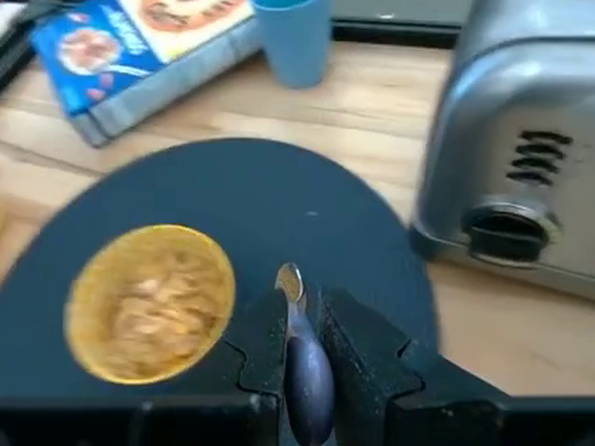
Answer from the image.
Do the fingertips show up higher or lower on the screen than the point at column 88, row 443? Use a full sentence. The fingertips are higher in the image.
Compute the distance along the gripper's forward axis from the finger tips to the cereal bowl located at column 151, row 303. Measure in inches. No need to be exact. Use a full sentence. The approach depth from the fingertips to the cereal bowl located at column 151, row 303 is about 7 in.
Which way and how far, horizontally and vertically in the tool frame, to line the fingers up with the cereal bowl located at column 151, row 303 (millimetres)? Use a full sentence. The in-plane displacement from the gripper axis to the cereal bowl located at column 151, row 303 amounts to 90 mm left and 112 mm down.
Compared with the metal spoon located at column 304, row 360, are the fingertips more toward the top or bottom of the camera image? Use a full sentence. The fingertips are closer to the top edge than the metal spoon located at column 304, row 360.
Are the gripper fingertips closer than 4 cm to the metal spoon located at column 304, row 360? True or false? true
